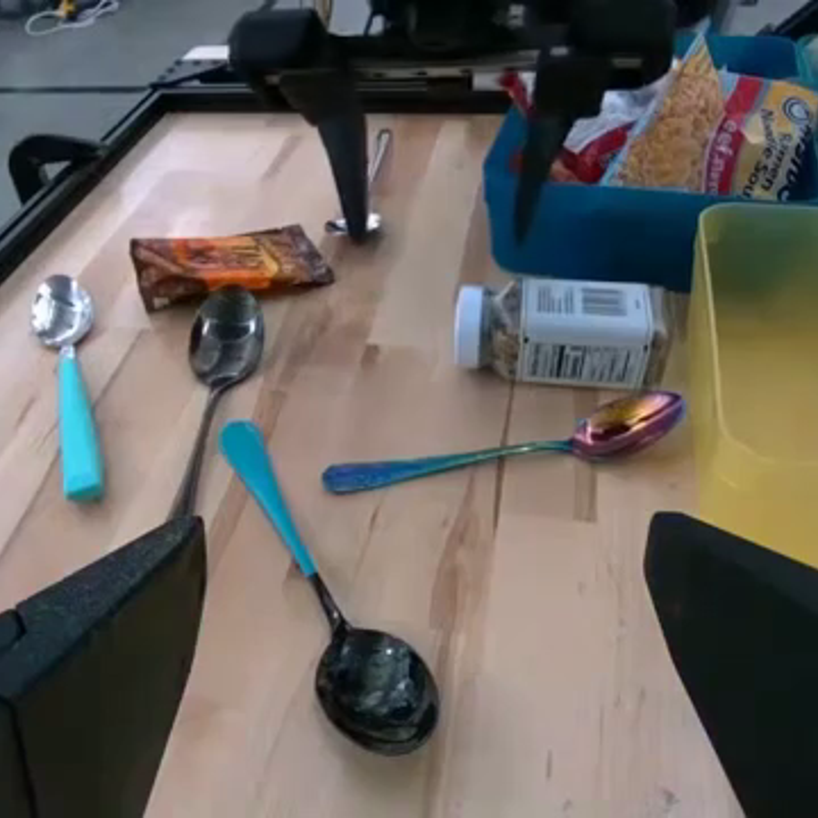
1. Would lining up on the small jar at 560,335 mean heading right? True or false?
true
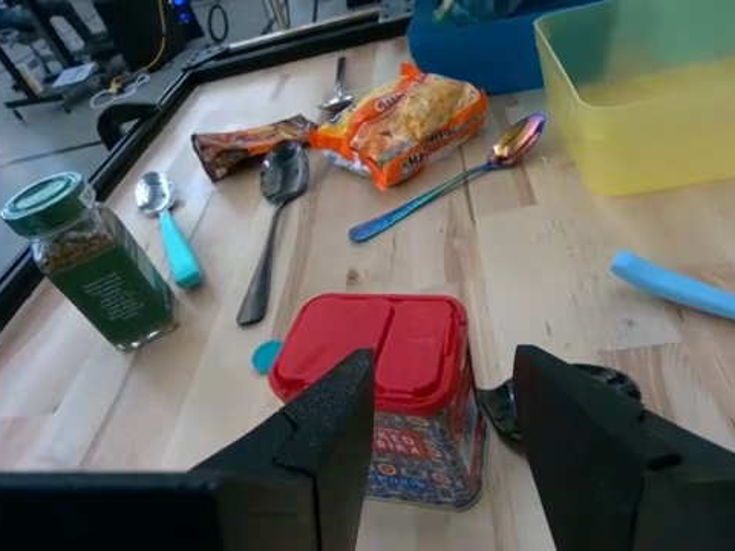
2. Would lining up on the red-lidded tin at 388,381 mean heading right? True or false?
false
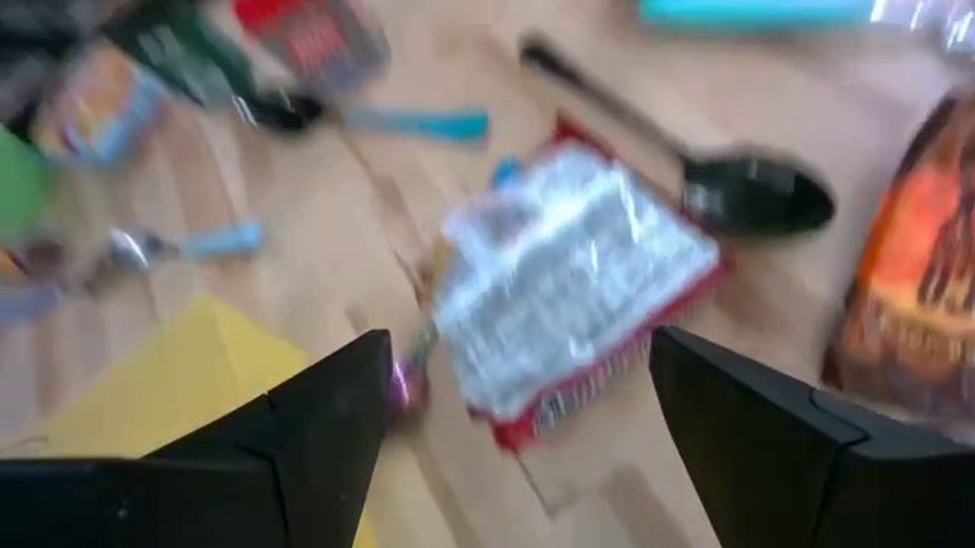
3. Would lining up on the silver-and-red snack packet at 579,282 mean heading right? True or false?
true
